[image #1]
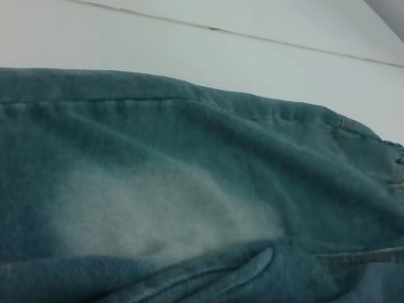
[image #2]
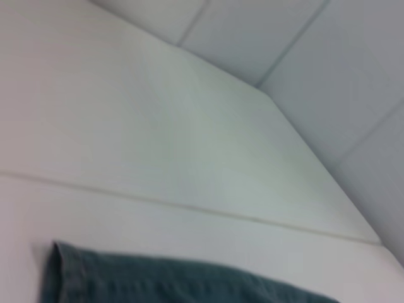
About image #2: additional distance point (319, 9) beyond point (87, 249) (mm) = 817
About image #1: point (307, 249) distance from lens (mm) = 408
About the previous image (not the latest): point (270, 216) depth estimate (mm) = 426
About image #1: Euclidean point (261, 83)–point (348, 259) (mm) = 203
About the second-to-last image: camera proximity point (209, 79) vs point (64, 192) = point (64, 192)
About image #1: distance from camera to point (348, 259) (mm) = 428
